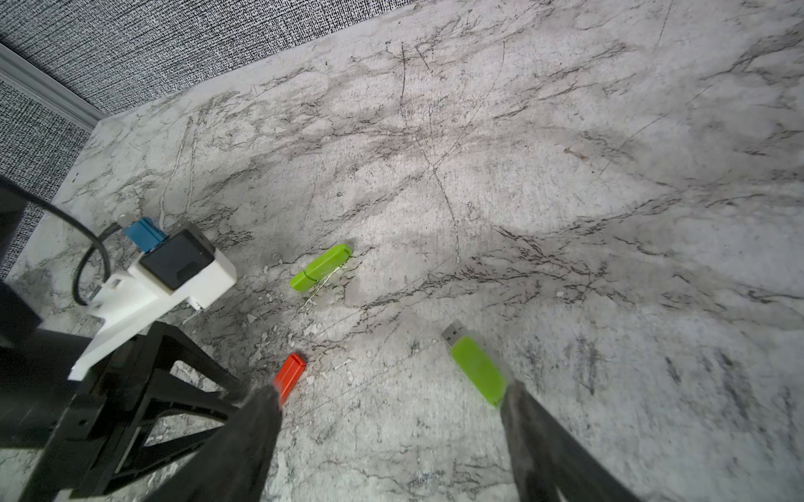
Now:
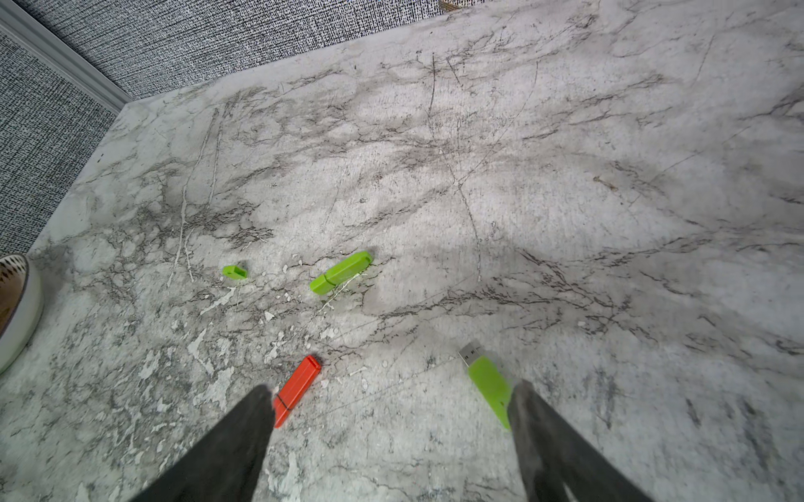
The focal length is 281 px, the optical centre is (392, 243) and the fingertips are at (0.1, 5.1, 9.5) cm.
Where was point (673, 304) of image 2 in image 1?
[647, 266]
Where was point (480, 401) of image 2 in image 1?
[465, 381]
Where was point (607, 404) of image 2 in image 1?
[589, 371]
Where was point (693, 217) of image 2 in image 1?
[662, 179]
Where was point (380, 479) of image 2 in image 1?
[369, 469]
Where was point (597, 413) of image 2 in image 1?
[580, 380]
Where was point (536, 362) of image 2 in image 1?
[518, 336]
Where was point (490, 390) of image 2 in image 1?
[474, 369]
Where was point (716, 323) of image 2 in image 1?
[690, 280]
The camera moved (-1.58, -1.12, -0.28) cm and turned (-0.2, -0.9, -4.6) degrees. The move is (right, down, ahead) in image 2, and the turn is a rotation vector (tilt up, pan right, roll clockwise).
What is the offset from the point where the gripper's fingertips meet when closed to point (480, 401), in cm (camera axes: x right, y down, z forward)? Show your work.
In image 1: (465, 381)
Lens distortion: small
Corrected for the turn = (465, 381) rotated by (0.2, 0.9, 4.6) degrees = (458, 386)
Disparity in x = 458 - 480 = -22 px
Pixels from centre = 458 - 392 = 66 px
Depth = (focal length * move right - pixels from centre * move ahead) / disparity = (281 * (-1.58) - 66 * (-0.28)) / (-22) = (-443.98 - (-18.48)) / (-22) = -425.5 / (-22) = 19.3 cm
Right of the camera: about 6.1 cm
Down from the camera: about 10.1 cm
Offset = (right, down, depth) - fingertips = (6.1, 10.1, 19.3) - (0.1, 5.1, 9.5) = (6.0, 5.0, 9.8) cm
Between the fingers? no
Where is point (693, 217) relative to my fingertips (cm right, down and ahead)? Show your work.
In image 1: (662, 179)
Lens distortion: small
Corrected for the turn = (662, 179) rotated by (0.2, 0.9, 4.6) degrees = (675, 199)
Disparity in x = 675 - 693 = -18 px
Pixels from centre = 675 - 392 = 283 px
Depth = (focal length * move right - pixels from centre * move ahead) / disparity = (281 * (-1.58) - 283 * (-0.28)) / (-18) = (-443.98 - (-79.24)) / (-18) = -364.74 / (-18) = 20.3 cm
Right of the camera: about 21.8 cm
Down from the camera: about -1.7 cm
Offset = (right, down, depth) - fingertips = (21.8, -1.7, 20.3) - (0.1, 5.1, 9.5) = (21.7, -6.8, 10.8) cm
Between the fingers? no
